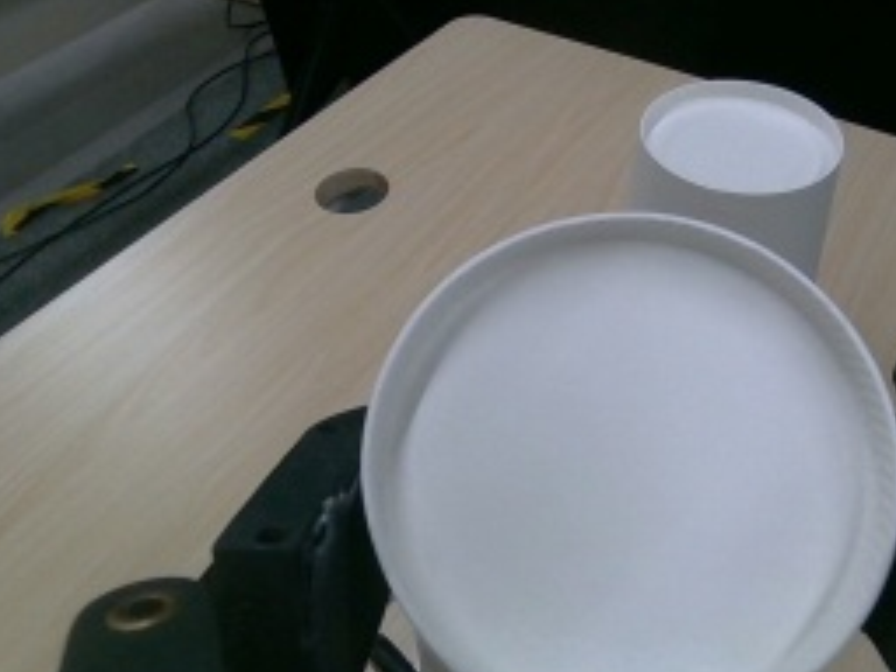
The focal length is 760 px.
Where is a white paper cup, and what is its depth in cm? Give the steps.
Pixel: (743, 141)
Endpoints: (641, 122), (830, 196)
Size in the image = sqrt((830 - 641)^2 + (196 - 122)^2) = 203 px
True size ≈ 5.4 cm
Distance from the camera = focal length * true size / size in the image = 760 * 5.4 / 203 = 20.2 cm
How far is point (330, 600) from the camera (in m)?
0.076
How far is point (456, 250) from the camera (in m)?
0.470
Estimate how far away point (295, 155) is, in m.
0.530
